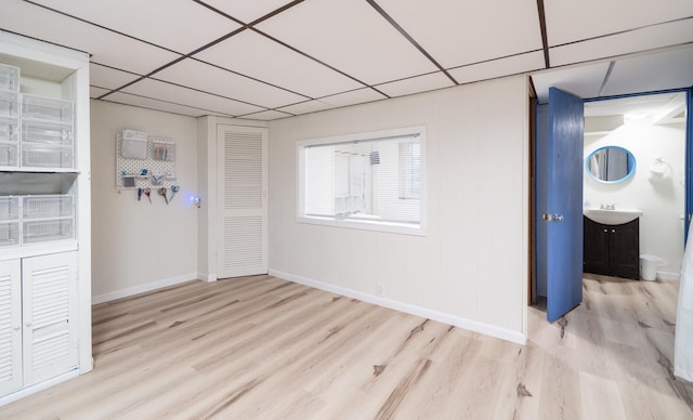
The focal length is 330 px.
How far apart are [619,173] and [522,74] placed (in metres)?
3.45

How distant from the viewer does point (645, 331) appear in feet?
9.41

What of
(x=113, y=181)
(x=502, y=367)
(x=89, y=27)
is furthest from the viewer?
(x=113, y=181)

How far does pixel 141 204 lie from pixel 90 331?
2001mm

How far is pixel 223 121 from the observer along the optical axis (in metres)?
4.30

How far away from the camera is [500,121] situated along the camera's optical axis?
274 centimetres

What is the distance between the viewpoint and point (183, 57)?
2.30 meters

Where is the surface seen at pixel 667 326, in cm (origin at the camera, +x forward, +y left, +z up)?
(297, -292, -106)

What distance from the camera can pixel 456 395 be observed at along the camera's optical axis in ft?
6.71

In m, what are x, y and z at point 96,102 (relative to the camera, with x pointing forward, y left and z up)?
(3.50, 2.67, 1.15)

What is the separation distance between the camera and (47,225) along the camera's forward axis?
2.22 m

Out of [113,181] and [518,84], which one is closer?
[518,84]

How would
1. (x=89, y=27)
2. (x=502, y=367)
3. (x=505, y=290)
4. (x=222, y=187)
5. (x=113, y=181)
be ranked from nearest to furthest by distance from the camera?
(x=89, y=27), (x=502, y=367), (x=505, y=290), (x=113, y=181), (x=222, y=187)

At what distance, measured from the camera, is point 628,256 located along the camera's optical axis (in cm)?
441

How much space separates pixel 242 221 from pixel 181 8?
3.13m

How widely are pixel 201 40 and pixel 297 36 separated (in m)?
0.60

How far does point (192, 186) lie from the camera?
438 cm

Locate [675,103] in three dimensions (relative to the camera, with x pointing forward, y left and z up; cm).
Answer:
(357, -359, 117)

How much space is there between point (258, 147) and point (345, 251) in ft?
6.39

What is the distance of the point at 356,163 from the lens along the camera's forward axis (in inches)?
201

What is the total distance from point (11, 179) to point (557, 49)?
3.91 metres

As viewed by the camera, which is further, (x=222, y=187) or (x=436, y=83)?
(x=222, y=187)
